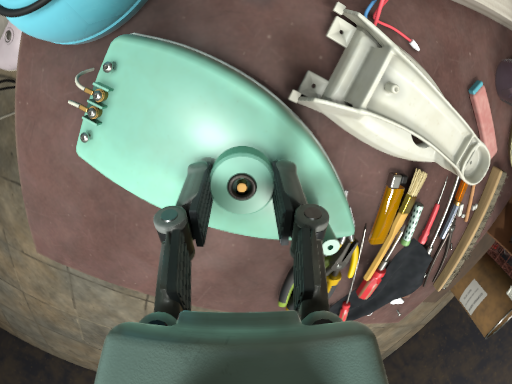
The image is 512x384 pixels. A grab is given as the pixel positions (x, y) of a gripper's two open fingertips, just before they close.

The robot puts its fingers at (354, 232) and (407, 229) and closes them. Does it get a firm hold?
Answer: Yes

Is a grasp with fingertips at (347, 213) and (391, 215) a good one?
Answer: No

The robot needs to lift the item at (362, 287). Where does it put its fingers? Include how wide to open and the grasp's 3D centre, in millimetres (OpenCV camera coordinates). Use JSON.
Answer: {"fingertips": [[355, 235], [406, 230]], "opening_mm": 72, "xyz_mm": [140, 45, 246]}

